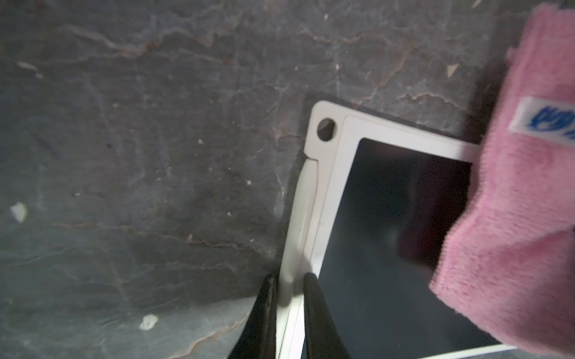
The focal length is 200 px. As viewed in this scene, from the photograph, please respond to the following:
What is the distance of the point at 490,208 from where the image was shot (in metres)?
0.090

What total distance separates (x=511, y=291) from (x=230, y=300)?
130mm

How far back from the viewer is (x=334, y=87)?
0.075m

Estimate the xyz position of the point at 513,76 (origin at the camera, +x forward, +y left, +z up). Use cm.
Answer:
(8.5, -9.6, 3.9)

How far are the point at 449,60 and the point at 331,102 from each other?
53 millimetres

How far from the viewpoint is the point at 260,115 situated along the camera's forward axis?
0.237 feet

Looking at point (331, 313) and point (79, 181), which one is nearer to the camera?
point (79, 181)

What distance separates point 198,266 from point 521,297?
14.6cm

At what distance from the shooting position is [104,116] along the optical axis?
62 mm

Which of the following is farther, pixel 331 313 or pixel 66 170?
pixel 331 313

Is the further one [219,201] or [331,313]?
[331,313]

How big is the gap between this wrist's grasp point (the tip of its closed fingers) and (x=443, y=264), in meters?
0.078

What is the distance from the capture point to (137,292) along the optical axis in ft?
0.266

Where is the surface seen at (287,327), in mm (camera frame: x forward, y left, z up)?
(98, 0, -69)

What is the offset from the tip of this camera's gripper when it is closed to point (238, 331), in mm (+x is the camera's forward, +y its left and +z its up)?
(4, 25, -22)

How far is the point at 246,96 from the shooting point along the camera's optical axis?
0.069 m

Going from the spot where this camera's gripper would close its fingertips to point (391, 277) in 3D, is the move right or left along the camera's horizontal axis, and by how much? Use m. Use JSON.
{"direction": "right", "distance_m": 0.055}

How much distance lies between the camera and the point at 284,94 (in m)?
0.072

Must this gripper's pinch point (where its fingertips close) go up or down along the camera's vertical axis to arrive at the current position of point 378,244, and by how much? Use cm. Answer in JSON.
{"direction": "up", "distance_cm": 1.9}

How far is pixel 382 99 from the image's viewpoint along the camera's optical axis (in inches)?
3.17

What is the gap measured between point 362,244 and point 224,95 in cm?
8.5

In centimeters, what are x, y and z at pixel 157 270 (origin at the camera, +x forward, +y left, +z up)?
(8.0, 5.2, -3.6)

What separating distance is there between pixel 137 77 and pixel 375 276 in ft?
0.416

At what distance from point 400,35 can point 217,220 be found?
0.315 ft

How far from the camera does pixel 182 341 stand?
9.3 cm
